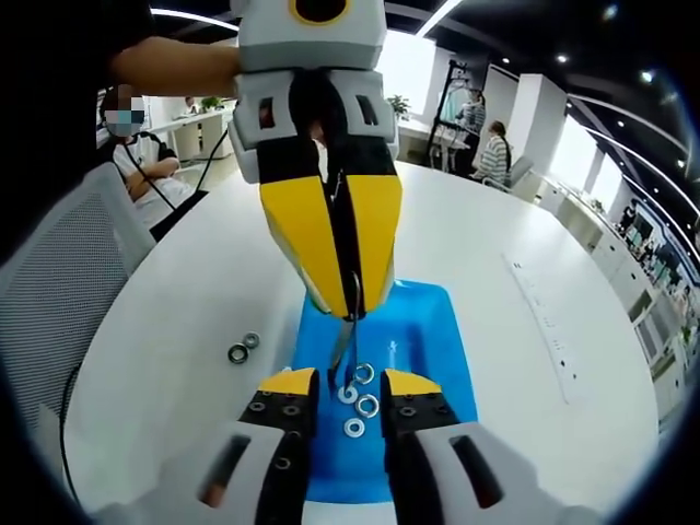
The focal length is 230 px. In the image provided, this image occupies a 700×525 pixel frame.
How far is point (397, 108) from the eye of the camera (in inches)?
96.30

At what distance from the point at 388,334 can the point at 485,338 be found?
0.119 m

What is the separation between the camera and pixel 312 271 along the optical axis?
0.069 m

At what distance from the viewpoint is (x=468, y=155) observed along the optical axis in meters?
1.903

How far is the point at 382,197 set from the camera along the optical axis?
0.079 metres

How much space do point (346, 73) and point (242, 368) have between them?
0.225m

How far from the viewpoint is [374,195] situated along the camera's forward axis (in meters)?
0.078

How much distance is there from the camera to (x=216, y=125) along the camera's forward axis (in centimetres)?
238.7

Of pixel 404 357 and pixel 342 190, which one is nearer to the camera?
pixel 342 190

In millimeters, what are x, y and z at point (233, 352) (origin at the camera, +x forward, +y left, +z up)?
(176, 104, -75)

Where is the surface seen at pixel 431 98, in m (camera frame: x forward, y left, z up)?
(2.997, -1.370, 2.874)

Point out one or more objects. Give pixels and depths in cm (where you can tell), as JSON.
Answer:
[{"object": "washers", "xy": [369, 407], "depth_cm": 15.9}, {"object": "tweezers", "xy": [351, 345]}]

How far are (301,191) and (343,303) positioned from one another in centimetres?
3.9

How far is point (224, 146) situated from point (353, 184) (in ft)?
11.752

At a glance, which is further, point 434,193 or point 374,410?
point 434,193

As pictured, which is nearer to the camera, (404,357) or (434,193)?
(404,357)

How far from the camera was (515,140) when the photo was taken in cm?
274.5

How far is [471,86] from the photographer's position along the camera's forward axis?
1.145m
